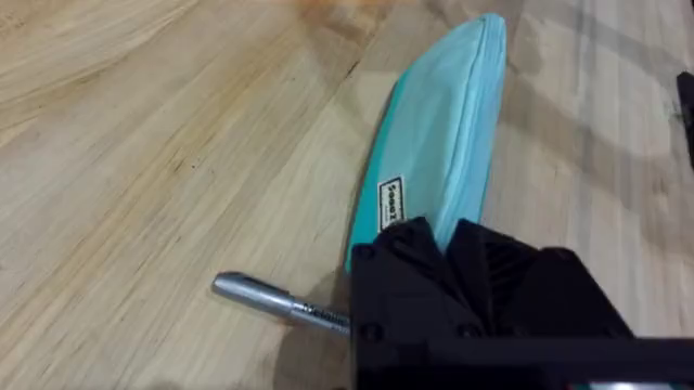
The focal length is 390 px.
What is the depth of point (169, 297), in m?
0.211
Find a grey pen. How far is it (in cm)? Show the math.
Pixel: (240, 287)
Endpoints: (277, 315), (287, 291)
Size in pixels = sqrt((287 - 277)**2 + (315 - 291)**2) = 26 px
Physical size ~ 1.4 cm
Depth = focal length * physical size / size in pixels = 390 * 1.4 / 26 = 21.0 cm
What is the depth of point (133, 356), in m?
0.193
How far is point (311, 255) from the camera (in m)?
0.248
